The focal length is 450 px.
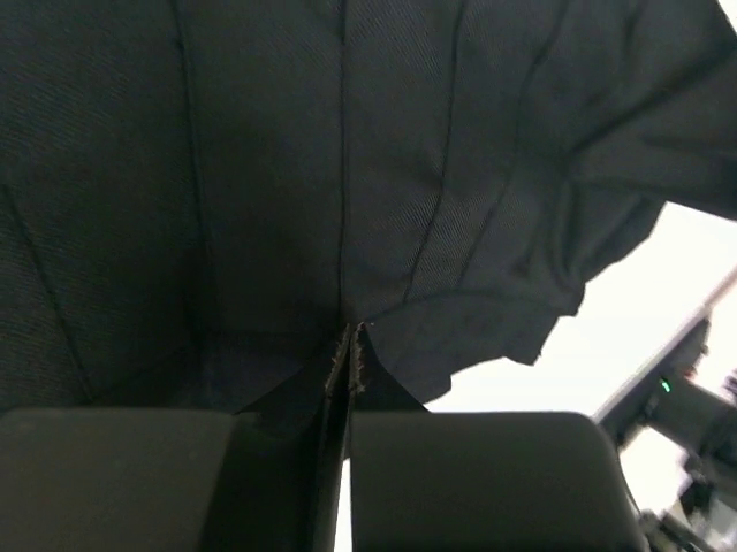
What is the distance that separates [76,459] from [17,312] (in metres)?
0.092

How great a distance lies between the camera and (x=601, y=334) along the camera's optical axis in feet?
1.154

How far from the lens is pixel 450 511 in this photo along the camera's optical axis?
3.0 centimetres

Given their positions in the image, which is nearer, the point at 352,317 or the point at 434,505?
the point at 434,505

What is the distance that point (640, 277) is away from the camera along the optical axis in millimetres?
351

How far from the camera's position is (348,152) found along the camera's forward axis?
0.142 m

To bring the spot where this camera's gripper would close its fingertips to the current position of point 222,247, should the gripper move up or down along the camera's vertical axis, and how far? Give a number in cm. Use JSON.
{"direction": "up", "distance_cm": 2.6}

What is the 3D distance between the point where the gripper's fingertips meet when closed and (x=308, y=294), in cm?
2.0

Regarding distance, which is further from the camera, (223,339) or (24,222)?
(223,339)

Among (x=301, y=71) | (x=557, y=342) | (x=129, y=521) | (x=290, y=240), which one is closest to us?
(x=129, y=521)

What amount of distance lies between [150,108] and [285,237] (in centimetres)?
5.2

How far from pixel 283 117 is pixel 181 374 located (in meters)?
0.083

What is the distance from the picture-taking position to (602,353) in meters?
0.369

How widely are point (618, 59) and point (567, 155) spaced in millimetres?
44

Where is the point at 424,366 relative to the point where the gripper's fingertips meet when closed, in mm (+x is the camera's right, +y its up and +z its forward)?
(33, -25, 71)

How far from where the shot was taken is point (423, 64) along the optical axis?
14.4cm

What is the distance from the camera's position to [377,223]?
0.160m

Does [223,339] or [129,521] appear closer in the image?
[129,521]

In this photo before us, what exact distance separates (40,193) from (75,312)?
1.17 inches

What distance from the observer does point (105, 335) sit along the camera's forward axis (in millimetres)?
118

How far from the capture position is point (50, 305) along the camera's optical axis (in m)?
0.106

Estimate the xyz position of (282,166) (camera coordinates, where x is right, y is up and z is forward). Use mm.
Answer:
(-25, 33, 132)

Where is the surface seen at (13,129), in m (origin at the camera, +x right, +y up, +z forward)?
(-0.073, 0.031, 0.092)

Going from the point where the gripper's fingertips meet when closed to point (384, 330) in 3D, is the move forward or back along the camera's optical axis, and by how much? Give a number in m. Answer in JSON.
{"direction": "forward", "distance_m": 0.039}

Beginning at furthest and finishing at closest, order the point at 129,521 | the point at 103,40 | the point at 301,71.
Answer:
1. the point at 301,71
2. the point at 103,40
3. the point at 129,521

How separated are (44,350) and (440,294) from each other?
14.4 cm

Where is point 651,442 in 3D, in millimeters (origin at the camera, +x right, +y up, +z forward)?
(354, -203, 561)
